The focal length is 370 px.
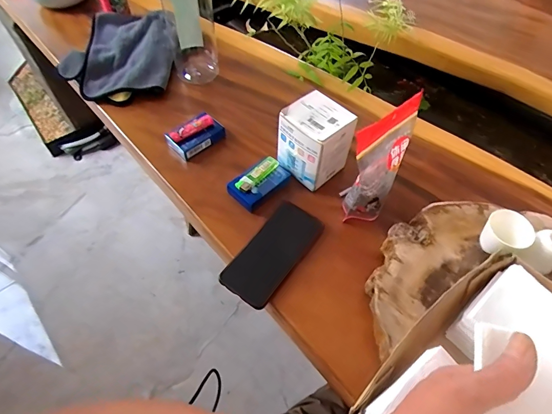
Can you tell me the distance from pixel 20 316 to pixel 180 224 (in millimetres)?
587

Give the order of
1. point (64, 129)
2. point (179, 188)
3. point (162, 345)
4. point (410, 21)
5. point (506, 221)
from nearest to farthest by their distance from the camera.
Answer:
point (506, 221)
point (179, 188)
point (410, 21)
point (162, 345)
point (64, 129)

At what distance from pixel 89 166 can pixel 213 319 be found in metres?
0.88

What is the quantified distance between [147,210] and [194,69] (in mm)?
814

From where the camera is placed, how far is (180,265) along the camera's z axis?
4.408 ft

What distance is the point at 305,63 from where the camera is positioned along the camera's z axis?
78.8 centimetres

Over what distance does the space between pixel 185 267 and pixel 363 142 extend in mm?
1071

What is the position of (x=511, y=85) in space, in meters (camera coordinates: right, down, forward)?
(0.531, -0.274, 0.833)

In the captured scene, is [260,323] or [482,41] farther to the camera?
[260,323]

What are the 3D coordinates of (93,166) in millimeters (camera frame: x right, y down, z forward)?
(-776, -173, 1570)

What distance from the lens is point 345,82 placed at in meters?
0.74

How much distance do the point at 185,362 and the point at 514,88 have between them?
3.843 feet

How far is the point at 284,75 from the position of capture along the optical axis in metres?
0.80

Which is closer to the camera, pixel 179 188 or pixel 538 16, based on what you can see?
pixel 179 188

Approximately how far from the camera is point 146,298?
1218mm

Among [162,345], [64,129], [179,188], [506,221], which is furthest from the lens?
[64,129]

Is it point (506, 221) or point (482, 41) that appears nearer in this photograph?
point (506, 221)

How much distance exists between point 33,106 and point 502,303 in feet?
6.12

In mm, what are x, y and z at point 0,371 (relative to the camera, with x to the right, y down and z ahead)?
(-825, 494, 1107)

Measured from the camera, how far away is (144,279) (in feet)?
4.30

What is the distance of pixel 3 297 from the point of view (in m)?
1.24

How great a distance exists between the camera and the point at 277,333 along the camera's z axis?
1200 millimetres

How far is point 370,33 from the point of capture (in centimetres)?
83.9
